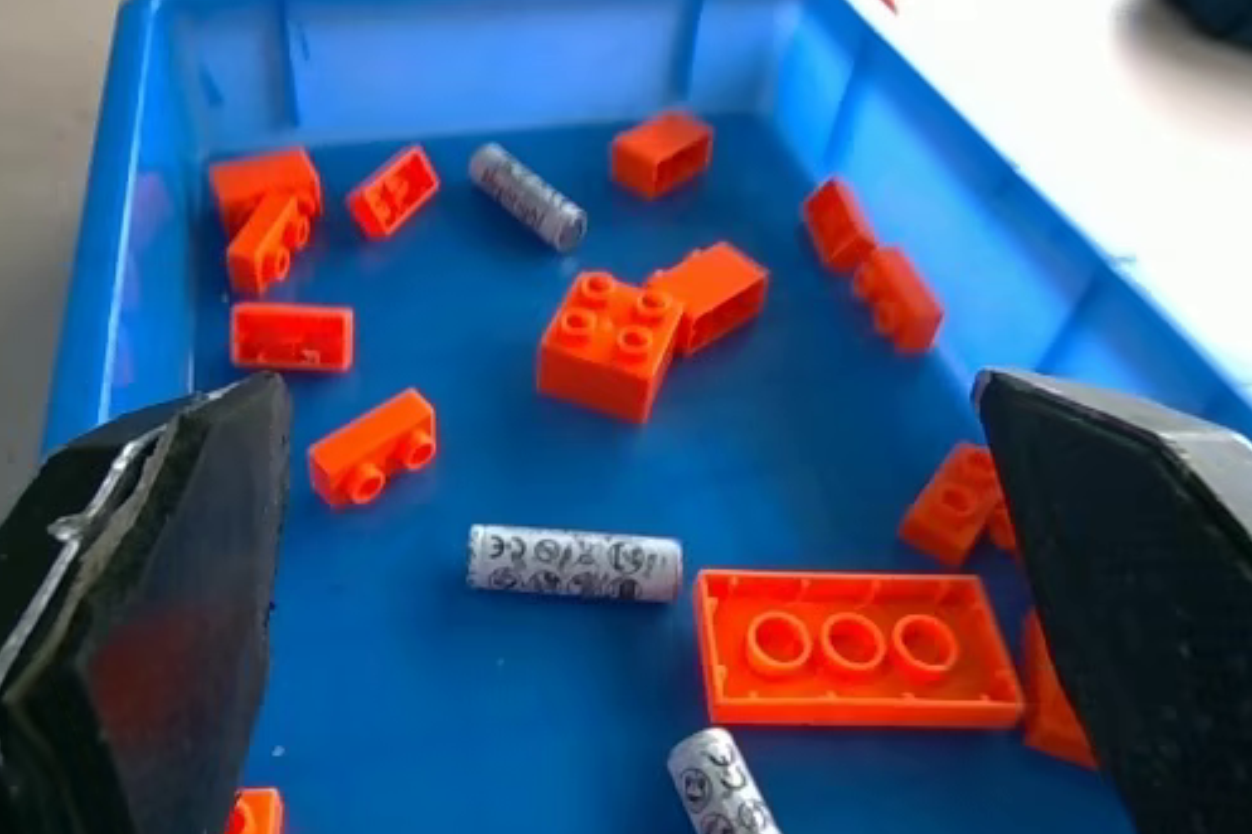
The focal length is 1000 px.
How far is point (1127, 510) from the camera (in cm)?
7.4
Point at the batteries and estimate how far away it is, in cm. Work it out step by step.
Position in the image: (575, 563)
Edges: (470, 556), (681, 573)
Span in the image = √((681 - 470)² + (573 - 556)²) = 212 px
Actual span ≈ 4.6 cm
Distance = focal length × actual span / span in the image = 1000 × 4.6 / 212 = 21.7 cm
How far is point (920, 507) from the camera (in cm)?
23.1
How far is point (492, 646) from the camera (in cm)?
21.3
